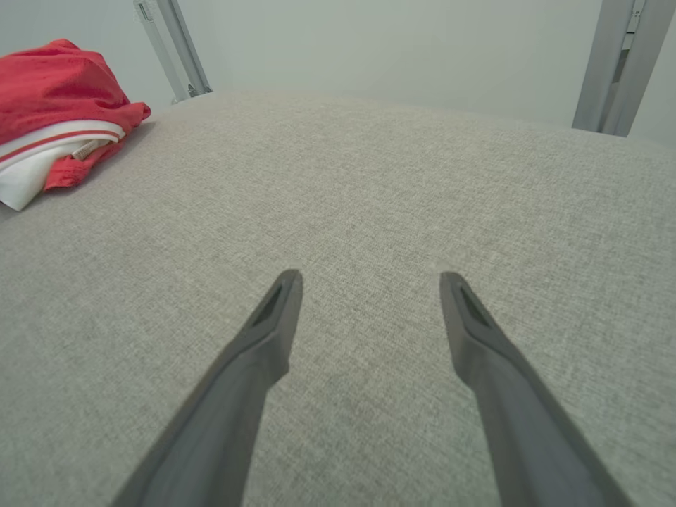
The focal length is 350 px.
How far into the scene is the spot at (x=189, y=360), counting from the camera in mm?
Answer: 153 mm
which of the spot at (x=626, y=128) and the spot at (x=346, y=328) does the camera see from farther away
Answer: the spot at (x=626, y=128)
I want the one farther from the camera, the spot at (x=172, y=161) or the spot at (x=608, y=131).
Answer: the spot at (x=608, y=131)
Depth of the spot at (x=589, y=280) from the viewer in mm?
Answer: 140 mm
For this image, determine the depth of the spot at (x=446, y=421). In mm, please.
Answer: 112 mm
